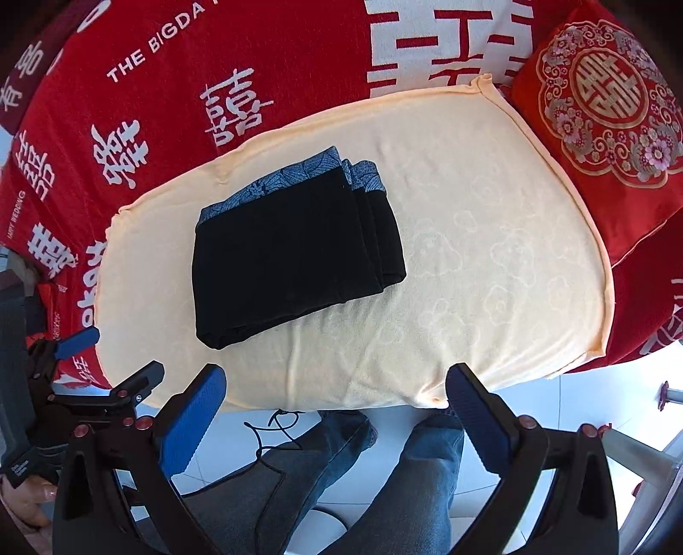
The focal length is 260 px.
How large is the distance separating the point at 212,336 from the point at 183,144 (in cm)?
42.5

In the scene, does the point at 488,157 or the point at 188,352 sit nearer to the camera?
the point at 488,157

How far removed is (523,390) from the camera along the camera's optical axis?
67.0 cm

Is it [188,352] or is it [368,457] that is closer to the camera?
[188,352]

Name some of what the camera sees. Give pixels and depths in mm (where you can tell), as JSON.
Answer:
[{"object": "red embroidered cushion", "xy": [606, 106]}, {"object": "cream cloth", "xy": [491, 256], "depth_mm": 295}]

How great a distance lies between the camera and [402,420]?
2.394 ft

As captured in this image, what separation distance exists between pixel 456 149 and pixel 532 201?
0.469ft

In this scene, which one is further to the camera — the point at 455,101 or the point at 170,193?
the point at 170,193

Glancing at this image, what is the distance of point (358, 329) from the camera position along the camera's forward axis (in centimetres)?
32.9

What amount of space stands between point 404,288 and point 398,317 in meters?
0.036

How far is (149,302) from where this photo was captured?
0.452 m

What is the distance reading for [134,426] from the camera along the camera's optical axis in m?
0.063

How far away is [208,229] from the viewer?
347 millimetres

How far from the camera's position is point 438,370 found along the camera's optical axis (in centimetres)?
30.8

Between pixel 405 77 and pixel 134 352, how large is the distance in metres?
0.780

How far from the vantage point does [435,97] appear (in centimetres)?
37.5

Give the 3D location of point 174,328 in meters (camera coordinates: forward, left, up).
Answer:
(0.424, 0.303, -0.071)

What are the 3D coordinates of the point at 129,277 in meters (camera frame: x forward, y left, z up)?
(0.488, 0.495, 0.031)
